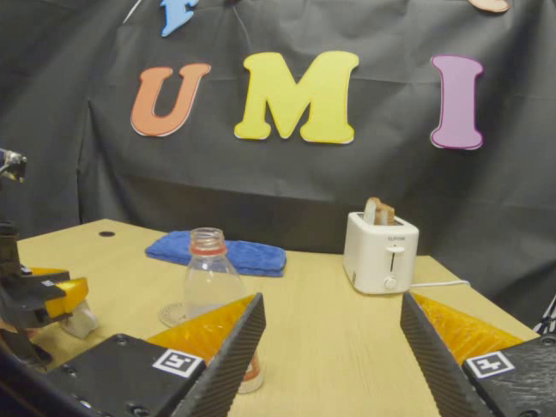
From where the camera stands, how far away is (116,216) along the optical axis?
38.97 inches

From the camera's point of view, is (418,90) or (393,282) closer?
(393,282)

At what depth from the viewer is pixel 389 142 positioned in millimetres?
645

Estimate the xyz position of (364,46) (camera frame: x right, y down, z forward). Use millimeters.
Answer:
(229, -529, 647)

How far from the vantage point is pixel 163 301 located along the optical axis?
17.20 inches

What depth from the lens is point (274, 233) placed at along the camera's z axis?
0.800 metres

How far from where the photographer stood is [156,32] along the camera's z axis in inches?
35.73

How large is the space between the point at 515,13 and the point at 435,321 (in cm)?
102.4

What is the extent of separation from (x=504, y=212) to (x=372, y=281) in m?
0.426

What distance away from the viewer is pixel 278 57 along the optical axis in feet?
2.423

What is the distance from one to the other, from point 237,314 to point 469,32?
0.931 metres

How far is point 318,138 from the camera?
0.716 metres

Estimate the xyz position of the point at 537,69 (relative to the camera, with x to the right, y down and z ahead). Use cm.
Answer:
(70.8, -42.8, 41.7)

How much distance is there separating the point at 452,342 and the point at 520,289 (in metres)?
0.760

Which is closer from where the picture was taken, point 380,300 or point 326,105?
point 380,300

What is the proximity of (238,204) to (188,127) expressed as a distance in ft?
1.104

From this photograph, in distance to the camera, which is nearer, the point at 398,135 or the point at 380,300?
the point at 380,300

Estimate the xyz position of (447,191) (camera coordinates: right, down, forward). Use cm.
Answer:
(43.3, -4.0, 62.0)

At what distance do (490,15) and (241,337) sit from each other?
1.034 metres

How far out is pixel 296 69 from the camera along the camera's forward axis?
72.4 centimetres

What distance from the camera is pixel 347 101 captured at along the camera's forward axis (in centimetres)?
67.9
